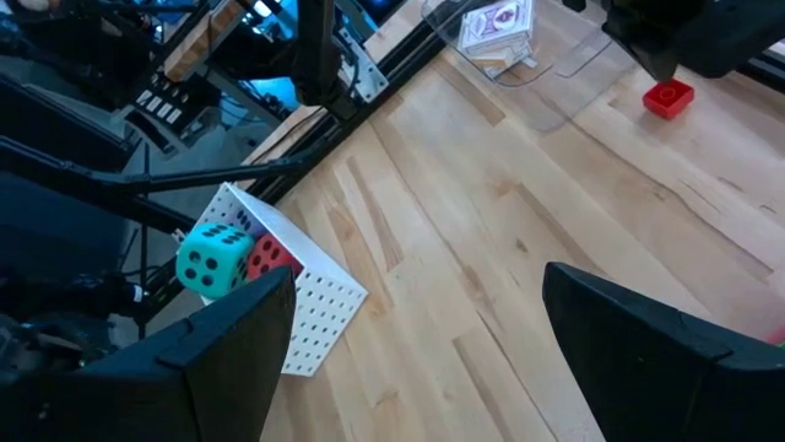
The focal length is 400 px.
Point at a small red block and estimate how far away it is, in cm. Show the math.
Location: (669, 97)
Edges: (657, 85), (681, 109)
Apparent size = sqrt((681 - 657)**2 + (109 - 85)**2) = 34 px
Real size ~ 3.5 cm
Distance from the camera = focal length * real size / apparent size = 400 * 3.5 / 34 = 41.2 cm
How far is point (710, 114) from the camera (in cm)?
39.7
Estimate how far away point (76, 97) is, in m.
1.661
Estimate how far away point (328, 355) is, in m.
0.549
